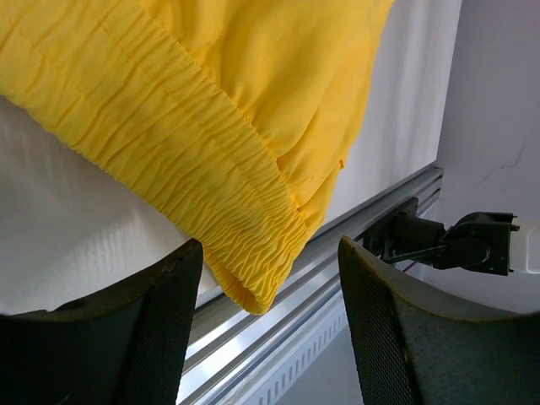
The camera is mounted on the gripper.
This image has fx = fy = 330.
- the spot at (515, 170) or the spot at (80, 293) farther away: The spot at (515, 170).
- closer to camera (the spot at (513, 235) vs the spot at (433, 375)): The spot at (433, 375).
- estimated depth of the spot at (380, 116): 15.3 inches.
- camera range to the spot at (480, 139): 26.0 inches.
- distance the spot at (433, 375) to the spot at (513, 235): 15.8 inches.
- viewer distance to the spot at (166, 391): 4.0 inches.
